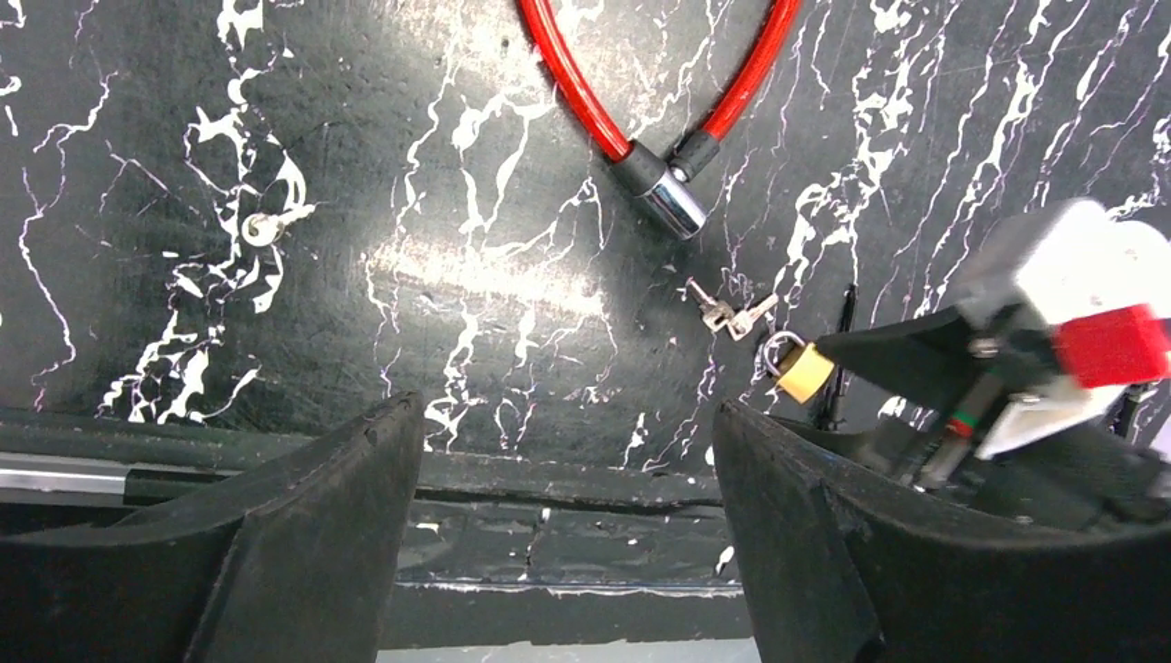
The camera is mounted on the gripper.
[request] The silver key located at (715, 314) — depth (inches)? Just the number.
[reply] 15.1
